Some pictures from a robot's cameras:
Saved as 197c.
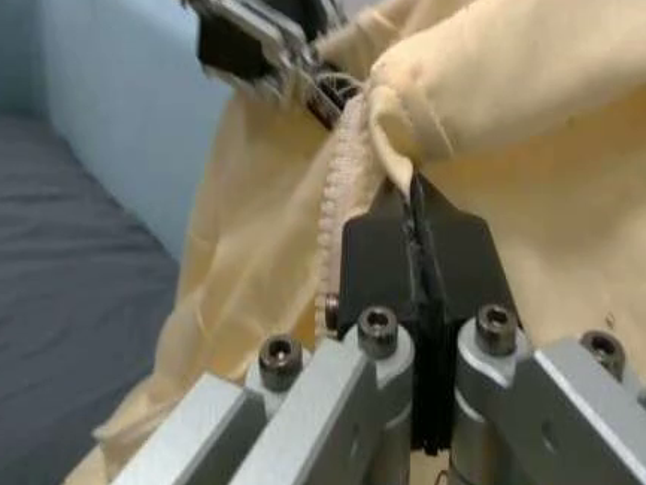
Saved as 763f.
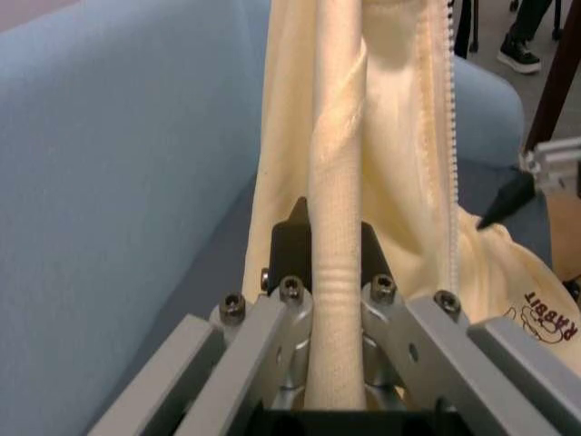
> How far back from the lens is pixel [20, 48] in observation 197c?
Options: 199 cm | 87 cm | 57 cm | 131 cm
131 cm
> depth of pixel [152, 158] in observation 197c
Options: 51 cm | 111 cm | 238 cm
111 cm
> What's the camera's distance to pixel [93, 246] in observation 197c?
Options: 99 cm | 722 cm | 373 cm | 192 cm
99 cm
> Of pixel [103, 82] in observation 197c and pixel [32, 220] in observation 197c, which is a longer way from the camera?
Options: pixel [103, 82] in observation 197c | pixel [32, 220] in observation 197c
pixel [103, 82] in observation 197c
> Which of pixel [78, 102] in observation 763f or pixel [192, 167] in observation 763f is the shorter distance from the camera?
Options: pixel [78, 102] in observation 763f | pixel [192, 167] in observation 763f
pixel [78, 102] in observation 763f
